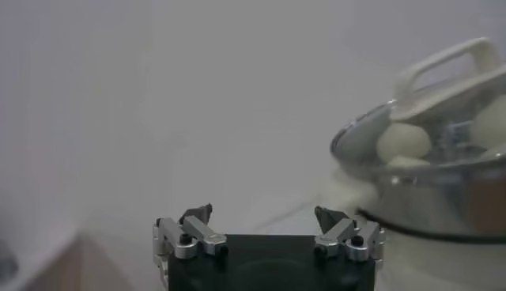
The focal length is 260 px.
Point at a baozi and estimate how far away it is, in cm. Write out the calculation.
Pixel: (404, 141)
Edges: (400, 124), (405, 156)
Apparent span = sqrt((405 - 400)**2 + (156 - 124)**2) = 32 px
Actual span ~ 4.9 cm
Depth = focal length * actual span / apparent span = 260 * 4.9 / 32 = 39.8 cm
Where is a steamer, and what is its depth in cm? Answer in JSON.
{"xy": [443, 194], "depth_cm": 21.5}
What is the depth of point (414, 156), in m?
0.375
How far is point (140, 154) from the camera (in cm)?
63.1
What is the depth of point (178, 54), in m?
0.590
